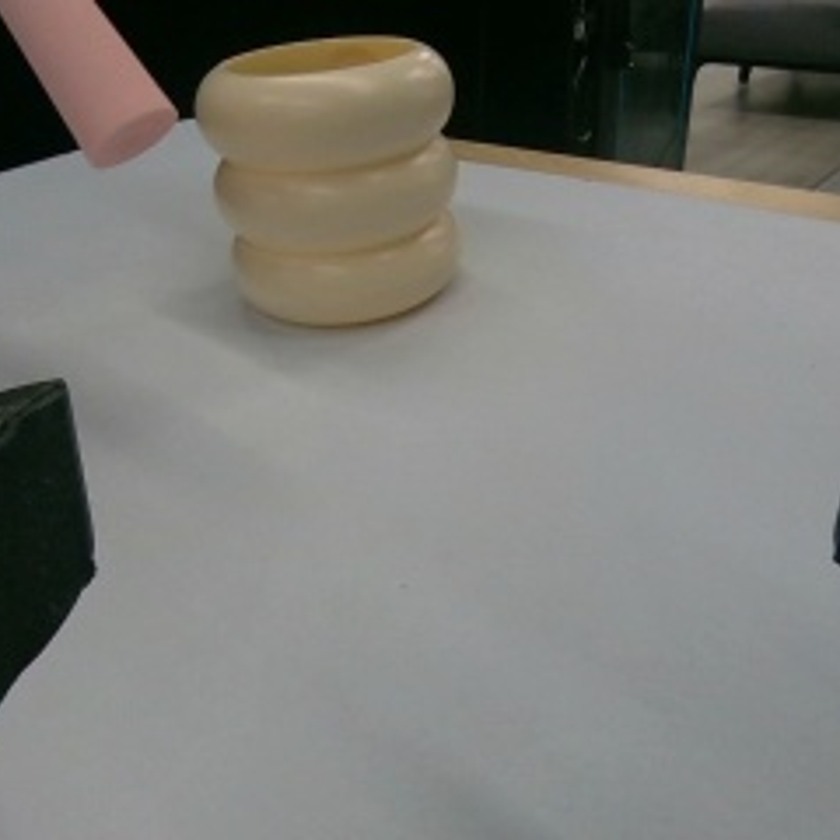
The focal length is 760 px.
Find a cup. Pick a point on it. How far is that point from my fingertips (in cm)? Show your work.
Where the fingertips would meet: pixel (468, 464), depth ≈ 11.2 cm
Cup: pixel (344, 173), depth ≈ 28.6 cm
Ahead = object depth - fingertip depth = 28.6 - 11.2 = 17.4 cm
Right of the fingertips ≈ -3.3 cm
Down from the fingertips ≈ -9.9 cm
Straight-line distance = sqrt(ahead^2 + right^2 + down^2) = sqrt(17.4^2 + (-3.3)^2 + (-9.9)^2) = 20.3 cm
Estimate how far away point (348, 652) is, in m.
0.182
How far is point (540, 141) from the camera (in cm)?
155.0
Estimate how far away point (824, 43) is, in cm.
294.6
